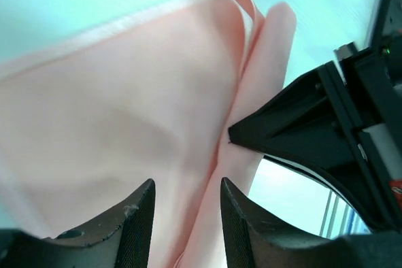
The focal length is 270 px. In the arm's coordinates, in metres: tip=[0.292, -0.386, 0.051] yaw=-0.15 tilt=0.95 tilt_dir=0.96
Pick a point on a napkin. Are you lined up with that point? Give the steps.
Napkin: pixel (103, 121)
Spot straight below the gripper: (153, 173)
Gap right in the picture ≈ -0.034 m
Gap up in the picture ≈ 0.035 m
Picture right, in the arm's axes = (cos(yaw), sin(yaw)) = (cos(-0.15), sin(-0.15)) = (0.989, -0.149)
Picture up, in the arm's axes = (-sin(yaw), cos(yaw)) = (0.149, 0.989)
Move = gap right × picture right + gap up × picture up = -0.034 × (0.989, -0.149) + 0.035 × (0.149, 0.989) = (-0.028, 0.040) m
Target = tip + move = (0.292, -0.386) + (-0.028, 0.040) = (0.264, -0.346) m
Distance to move = √((-0.028)² + 0.040²) = 0.049 m
Lined up (within 0.02 m)? 0.049 ≥ 0.02, so no
